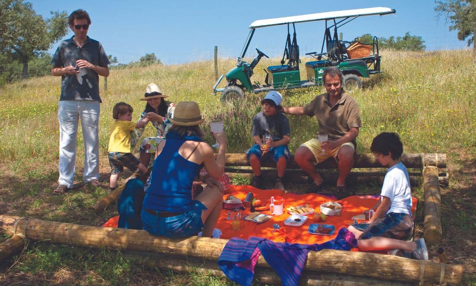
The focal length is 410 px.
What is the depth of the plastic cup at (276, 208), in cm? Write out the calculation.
Opposite edges: (277, 200), (277, 215)
Physical span ≈ 16.8 cm
Span in pixels = 215 - 200 = 15 px
Distance = focal length · physical span / span in pixels = 410 · 16.8 / 15 = 459.2 cm
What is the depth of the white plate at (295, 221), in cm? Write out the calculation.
Opposite edges: (285, 219), (306, 221)
Physical span ≈ 22.3 cm
Span in pixels = √((306 - 285)² + (221 - 219)²) = 21 px
Distance = focal length · physical span / span in pixels = 410 · 22.3 / 21 = 435.4 cm
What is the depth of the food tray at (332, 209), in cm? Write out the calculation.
Opposite edges: (319, 208), (342, 208)
Physical span ≈ 24.9 cm
Span in pixels = 342 - 319 = 23 px
Distance = focal length · physical span / span in pixels = 410 · 24.9 / 23 = 443.9 cm
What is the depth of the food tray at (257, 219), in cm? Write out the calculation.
Opposite edges: (243, 217), (269, 219)
Physical span ≈ 28.7 cm
Span in pixels = √((269 - 243)² + (219 - 217)²) = 26 px
Distance = focal length · physical span / span in pixels = 410 · 28.7 / 26 = 452.6 cm
